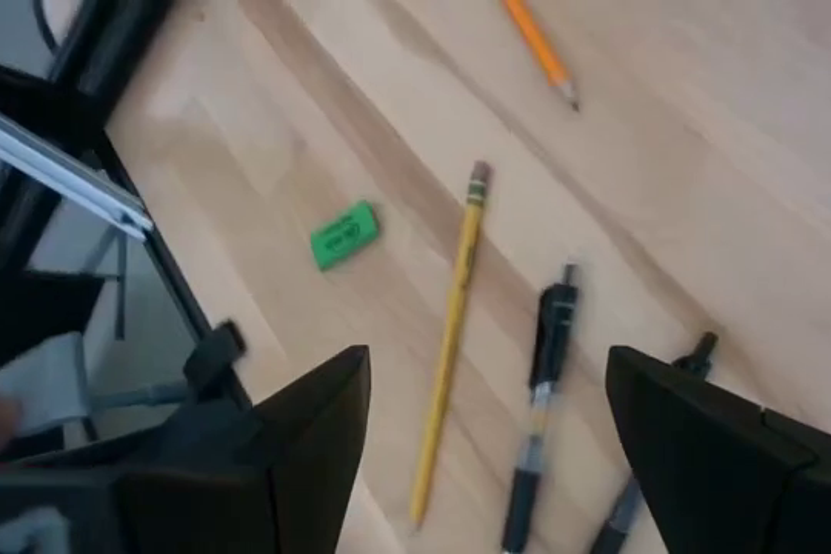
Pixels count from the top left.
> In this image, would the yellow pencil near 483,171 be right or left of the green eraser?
right
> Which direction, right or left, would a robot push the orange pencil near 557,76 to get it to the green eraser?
left
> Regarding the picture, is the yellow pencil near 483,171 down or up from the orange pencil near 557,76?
down
